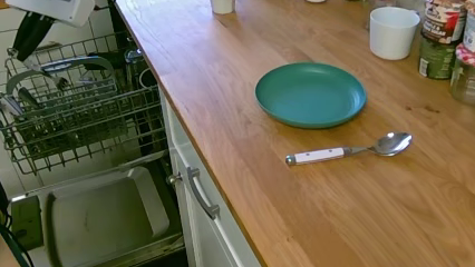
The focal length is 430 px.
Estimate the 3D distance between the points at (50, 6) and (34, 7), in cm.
4.3
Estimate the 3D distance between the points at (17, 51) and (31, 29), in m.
0.053
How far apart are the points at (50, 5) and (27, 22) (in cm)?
6.4
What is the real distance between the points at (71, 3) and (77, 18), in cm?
3.1
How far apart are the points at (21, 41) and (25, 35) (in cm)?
1.5
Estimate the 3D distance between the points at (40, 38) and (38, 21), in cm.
3.4
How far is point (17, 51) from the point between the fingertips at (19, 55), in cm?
0.8
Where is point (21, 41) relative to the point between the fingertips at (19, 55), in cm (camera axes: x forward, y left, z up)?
0.3, -0.3, 2.7
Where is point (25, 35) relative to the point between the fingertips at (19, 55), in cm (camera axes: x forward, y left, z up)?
0.6, -0.8, 4.1
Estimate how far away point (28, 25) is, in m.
0.882
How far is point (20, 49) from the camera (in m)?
0.862
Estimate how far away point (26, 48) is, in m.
0.866
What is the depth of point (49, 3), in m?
0.877
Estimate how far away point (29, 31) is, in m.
0.873
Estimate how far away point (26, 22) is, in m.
0.886
